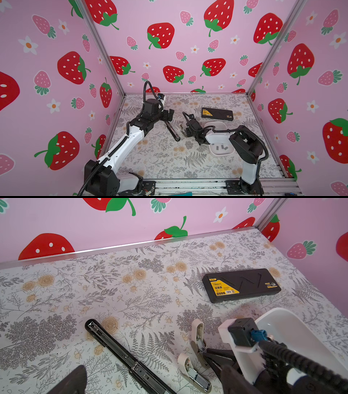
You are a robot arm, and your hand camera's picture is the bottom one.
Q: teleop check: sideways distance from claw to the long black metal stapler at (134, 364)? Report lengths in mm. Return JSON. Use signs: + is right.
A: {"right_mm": -41}
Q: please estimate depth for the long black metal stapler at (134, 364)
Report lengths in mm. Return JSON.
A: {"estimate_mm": 288}
